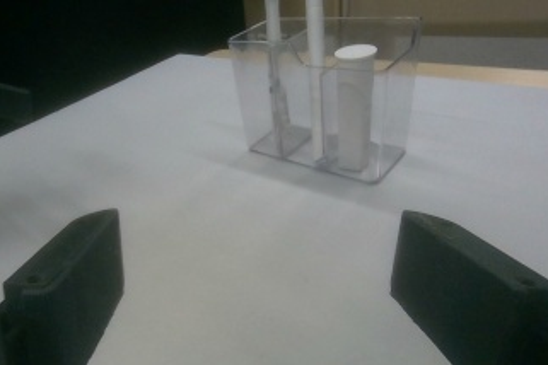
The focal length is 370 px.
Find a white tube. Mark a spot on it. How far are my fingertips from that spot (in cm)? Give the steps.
Where the fingertips would meet: at (252, 226), depth ≈ 11.2 cm
White tube: at (355, 55), depth ≈ 24.0 cm
Forward = object depth − fingertip depth = 24.0 − 11.2 = 12.8 cm
Right of the fingertips ≈ 7.7 cm
Down from the fingertips ≈ -10.4 cm
Total distance = √(forward² + right² + down²) = √(12.8² + 7.7² + (-10.4)²) = 18.2 cm
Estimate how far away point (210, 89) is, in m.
0.497
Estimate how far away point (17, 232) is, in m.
0.316
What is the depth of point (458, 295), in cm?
7.6
